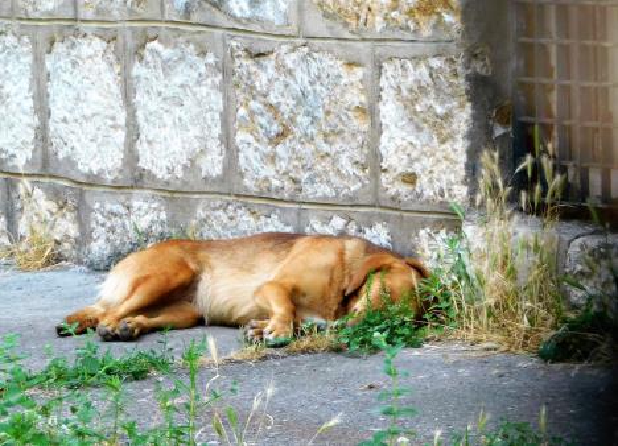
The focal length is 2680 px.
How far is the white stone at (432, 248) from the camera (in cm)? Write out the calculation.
Endpoints: (430, 227), (430, 269)
Real size ≈ 20.5 cm
Apparent size = 269 − 227 = 42 px
Distance = focal length × real size / apparent size = 2680 × 20.5 / 42 = 1308.1 cm
